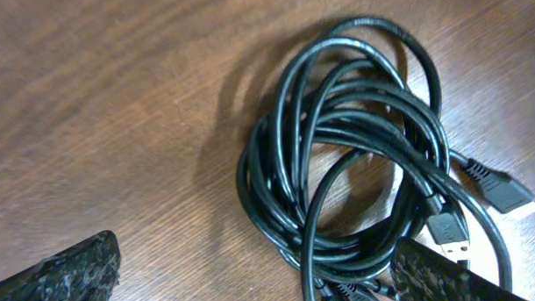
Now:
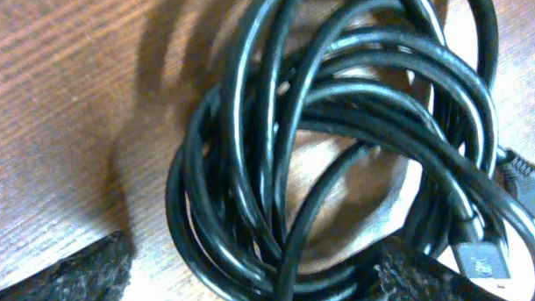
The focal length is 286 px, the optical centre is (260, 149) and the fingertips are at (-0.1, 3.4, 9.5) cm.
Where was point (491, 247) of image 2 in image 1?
[449, 216]
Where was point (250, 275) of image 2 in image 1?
[287, 226]
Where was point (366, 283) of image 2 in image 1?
[366, 249]
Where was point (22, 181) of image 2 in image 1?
[149, 173]
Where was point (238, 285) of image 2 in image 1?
[279, 234]
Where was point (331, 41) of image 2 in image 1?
[331, 86]
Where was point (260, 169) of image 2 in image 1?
[291, 163]
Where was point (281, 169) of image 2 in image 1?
[304, 163]
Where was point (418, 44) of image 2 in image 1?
[388, 87]
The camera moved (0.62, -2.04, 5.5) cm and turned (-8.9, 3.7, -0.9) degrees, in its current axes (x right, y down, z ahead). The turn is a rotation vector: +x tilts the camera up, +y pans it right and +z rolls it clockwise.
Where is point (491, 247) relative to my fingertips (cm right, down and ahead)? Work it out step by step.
In image 1: (449, 216)
Lens distortion: small
Corrected for the turn = (449, 216) rotated by (8.9, -3.7, 0.9) degrees = (419, 171)
Disparity in y = 171 - 247 = -76 px
Pixels from centre = 171 - 149 = 22 px
Depth = (focal length · move down - pixels from centre · move ahead) / disparity = (286 · (-2.04) - 22 · 5.5) / (-76) = (-583.44 - 121) / (-76) = -704.44 / (-76) = 9.3 cm
Right of the camera = (x - centre x) · depth / focal length = (491 - 260) · 9.3 / 286 = 7.5 cm
Down from the camera = (y - centre y) · depth / focal length = (247 - 149) · 9.3 / 286 = 3.2 cm
Offset = (right, down, depth) - fingertips = (7.5, 3.2, 9.3) - (-0.1, 3.4, 9.5) = (7.6, -0.2, -0.2) cm
Between the fingers? no
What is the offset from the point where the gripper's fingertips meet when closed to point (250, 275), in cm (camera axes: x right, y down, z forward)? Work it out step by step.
In image 1: (287, 226)
Lens distortion: small
Corrected for the turn = (287, 226) rotated by (8.9, -3.7, 0.9) degrees = (267, 180)
Disparity in y = 180 - 275 = -95 px
Pixels from centre = 180 - 149 = 31 px
Depth = (focal length · move down - pixels from centre · move ahead) / disparity = (286 · (-2.04) - 31 · 5.5) / (-95) = (-583.44 - 170.5) / (-95) = -753.94 / (-95) = 7.9 cm
Right of the camera = (x - centre x) · depth / focal length = (250 - 260) · 7.9 / 286 = -0.3 cm
Down from the camera = (y - centre y) · depth / focal length = (275 - 149) · 7.9 / 286 = 3.5 cm
Offset = (right, down, depth) - fingertips = (-0.3, 3.5, 7.9) - (-0.1, 3.4, 9.5) = (-0.2, 0.1, -1.6) cm
Between the fingers? yes
